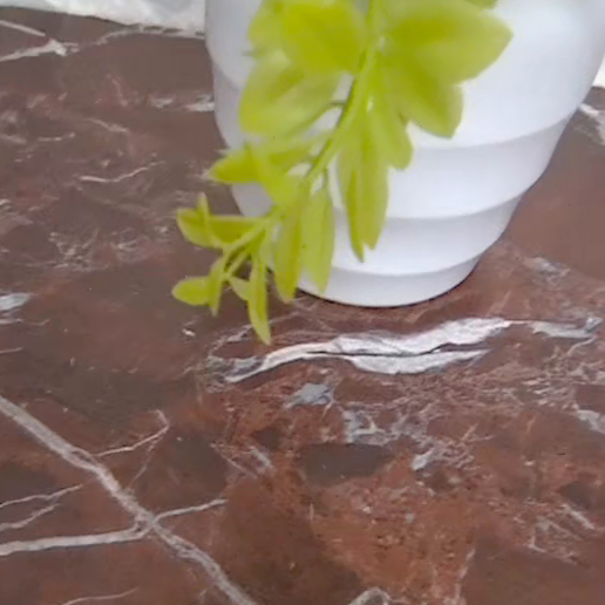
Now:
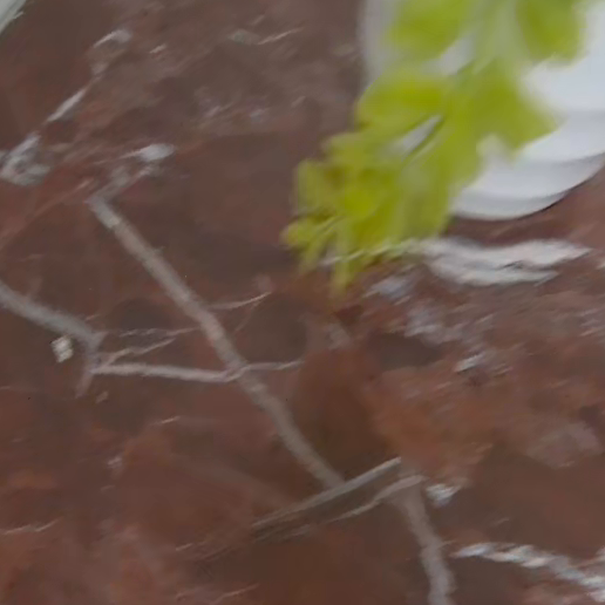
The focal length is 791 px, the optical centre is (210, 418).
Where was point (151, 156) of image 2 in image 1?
[5, 306]
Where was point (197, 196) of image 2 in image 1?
[65, 338]
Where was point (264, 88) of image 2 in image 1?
[124, 222]
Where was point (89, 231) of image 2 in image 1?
out of view
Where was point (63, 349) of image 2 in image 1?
out of view
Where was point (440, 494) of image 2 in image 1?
out of view
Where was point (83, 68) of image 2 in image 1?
out of view
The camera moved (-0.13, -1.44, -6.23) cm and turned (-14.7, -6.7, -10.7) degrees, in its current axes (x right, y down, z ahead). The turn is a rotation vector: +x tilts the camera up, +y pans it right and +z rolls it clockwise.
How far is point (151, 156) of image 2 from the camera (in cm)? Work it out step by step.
Same point in image 1: (5, 306)
Lens distortion: small, but non-square pixels can throw off triangulation
Estimated depth ≈ 32.1 cm
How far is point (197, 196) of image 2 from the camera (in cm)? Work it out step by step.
Same point in image 1: (65, 338)
Lens distortion: small, but non-square pixels can throw off triangulation
Estimated depth ≈ 31.3 cm
